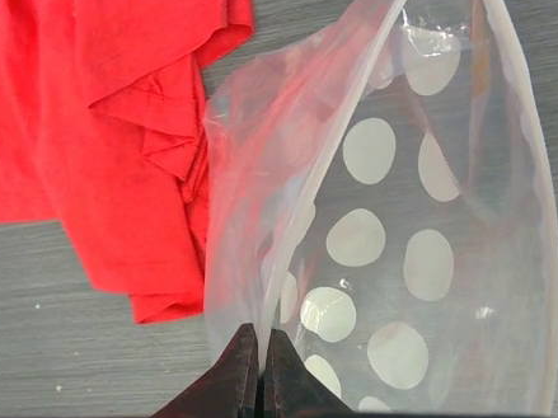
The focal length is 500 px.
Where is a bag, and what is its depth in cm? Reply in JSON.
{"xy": [383, 211], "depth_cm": 32.1}
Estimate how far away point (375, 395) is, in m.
0.338
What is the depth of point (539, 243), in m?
0.305
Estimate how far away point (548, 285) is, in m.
0.307
